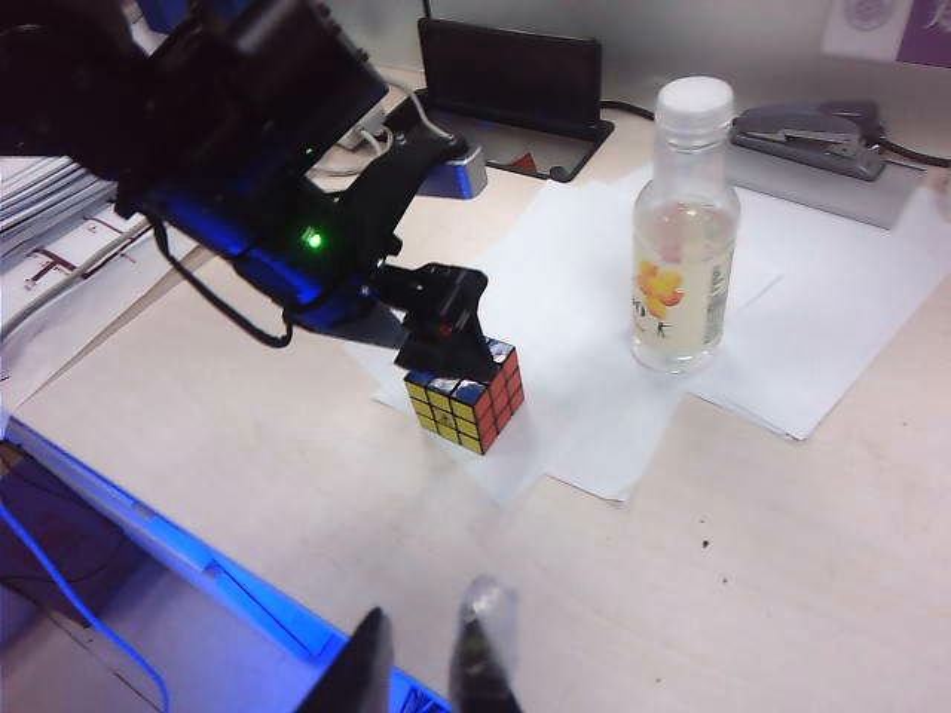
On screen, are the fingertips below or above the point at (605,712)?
Above.
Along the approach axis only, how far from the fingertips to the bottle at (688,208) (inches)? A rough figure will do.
About 13 inches.
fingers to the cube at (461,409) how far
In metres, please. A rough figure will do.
About 0.35 metres.
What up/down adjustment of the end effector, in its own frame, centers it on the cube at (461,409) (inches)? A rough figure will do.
7 inches down.
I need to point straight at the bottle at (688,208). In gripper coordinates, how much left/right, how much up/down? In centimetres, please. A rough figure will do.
12 centimetres to the right, 5 centimetres down.
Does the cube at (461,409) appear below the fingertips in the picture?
No.
